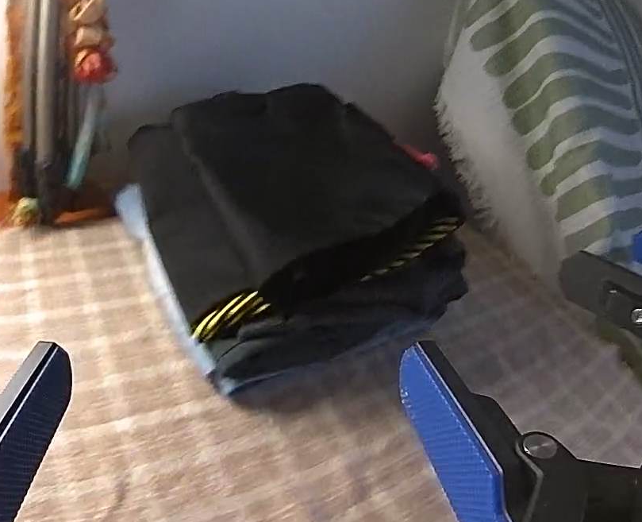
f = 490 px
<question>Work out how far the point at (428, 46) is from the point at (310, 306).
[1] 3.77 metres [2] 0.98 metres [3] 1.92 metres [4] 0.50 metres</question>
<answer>[4]</answer>
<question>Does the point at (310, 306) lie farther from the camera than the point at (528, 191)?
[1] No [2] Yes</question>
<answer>[1]</answer>
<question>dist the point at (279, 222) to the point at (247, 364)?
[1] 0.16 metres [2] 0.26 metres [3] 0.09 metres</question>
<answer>[3]</answer>
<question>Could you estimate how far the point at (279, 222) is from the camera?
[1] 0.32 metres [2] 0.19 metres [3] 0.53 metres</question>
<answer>[1]</answer>
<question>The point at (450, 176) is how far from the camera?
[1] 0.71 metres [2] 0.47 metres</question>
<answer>[1]</answer>
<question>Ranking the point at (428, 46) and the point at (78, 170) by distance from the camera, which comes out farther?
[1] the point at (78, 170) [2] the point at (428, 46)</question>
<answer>[2]</answer>
